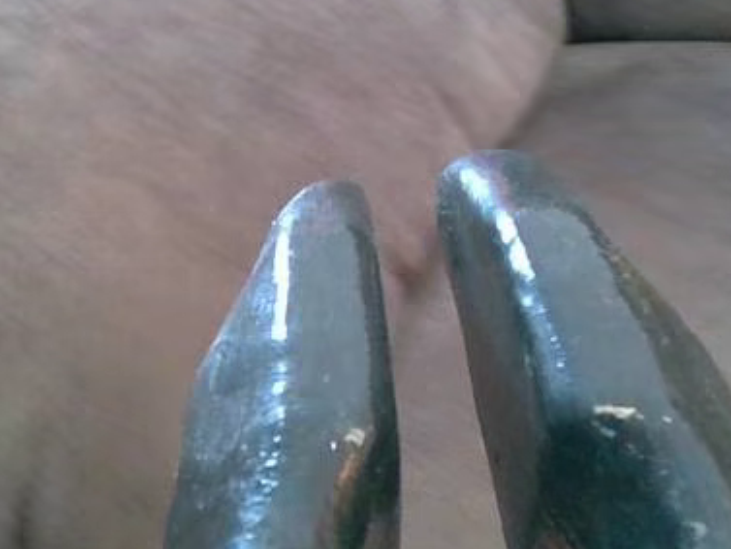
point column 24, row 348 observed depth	16.2 cm
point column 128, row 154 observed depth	19.3 cm
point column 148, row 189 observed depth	19.1 cm
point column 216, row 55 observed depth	23.2 cm
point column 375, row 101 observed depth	27.7 cm
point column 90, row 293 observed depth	17.2 cm
